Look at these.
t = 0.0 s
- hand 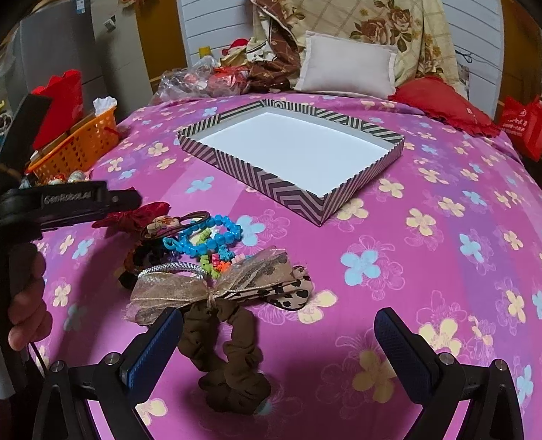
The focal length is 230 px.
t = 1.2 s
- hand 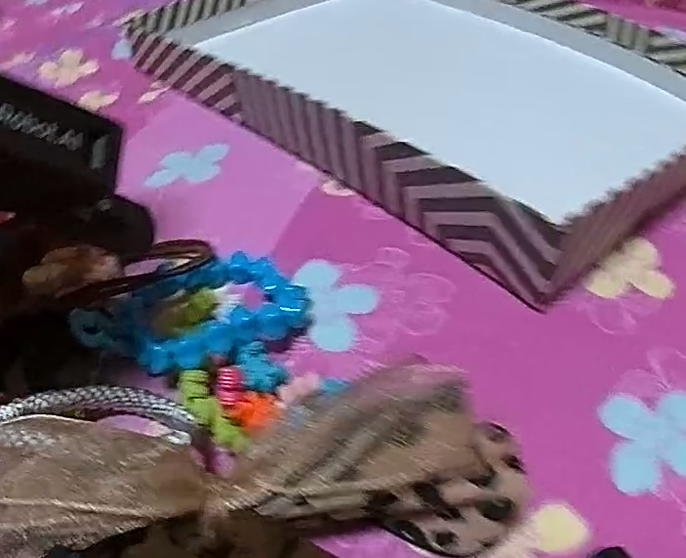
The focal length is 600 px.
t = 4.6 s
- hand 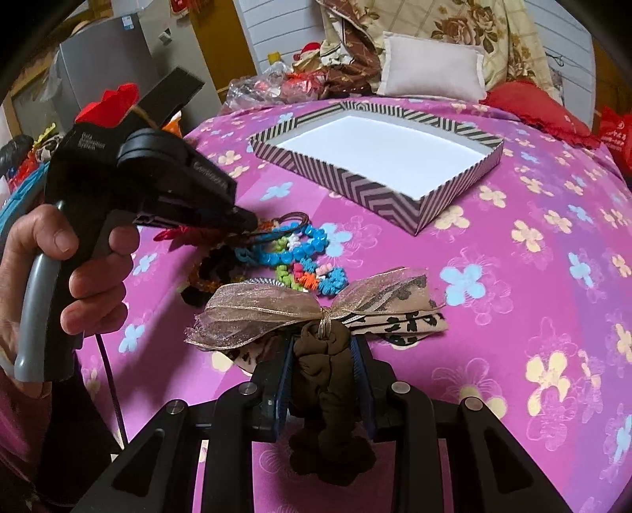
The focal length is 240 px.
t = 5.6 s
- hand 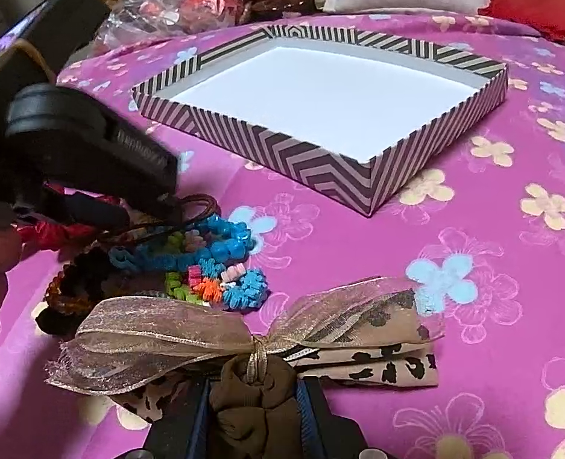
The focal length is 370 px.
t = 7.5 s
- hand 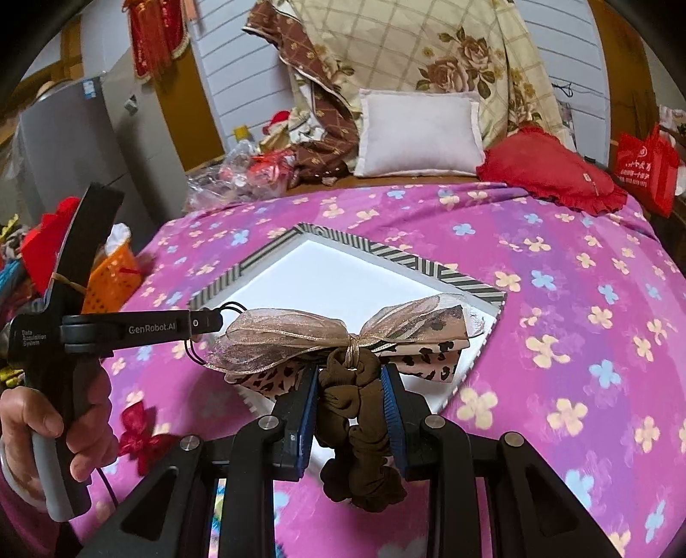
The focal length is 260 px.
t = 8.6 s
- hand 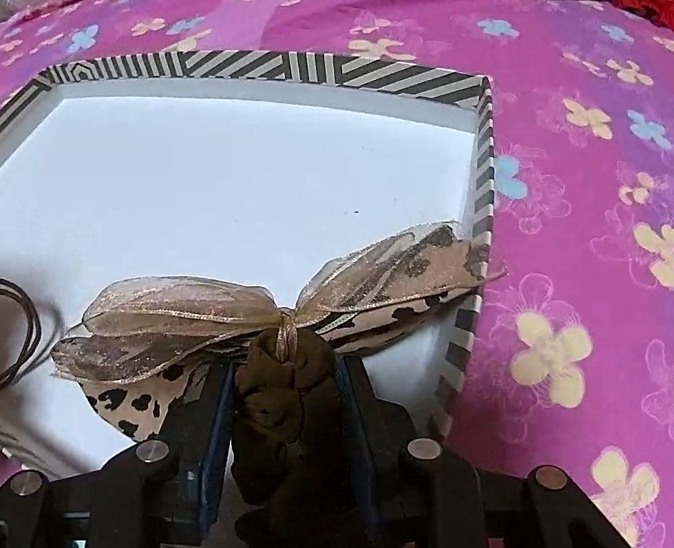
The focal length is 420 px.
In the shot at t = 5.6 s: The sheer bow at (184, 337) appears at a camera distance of four inches.
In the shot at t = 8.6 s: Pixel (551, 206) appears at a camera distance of seven inches.
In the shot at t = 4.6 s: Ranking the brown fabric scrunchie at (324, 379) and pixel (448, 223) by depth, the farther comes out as pixel (448, 223).
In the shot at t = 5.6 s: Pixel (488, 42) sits eighteen inches from the camera.
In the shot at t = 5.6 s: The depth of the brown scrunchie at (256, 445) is four inches.
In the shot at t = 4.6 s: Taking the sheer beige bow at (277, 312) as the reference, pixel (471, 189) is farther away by four inches.
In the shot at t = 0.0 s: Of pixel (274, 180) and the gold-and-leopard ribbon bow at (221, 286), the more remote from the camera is pixel (274, 180).
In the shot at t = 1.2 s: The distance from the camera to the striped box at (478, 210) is eight inches.
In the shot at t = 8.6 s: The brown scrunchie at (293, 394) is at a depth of four inches.
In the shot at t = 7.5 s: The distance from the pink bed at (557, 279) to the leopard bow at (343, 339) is twelve inches.
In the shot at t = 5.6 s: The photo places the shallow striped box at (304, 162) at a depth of nine inches.
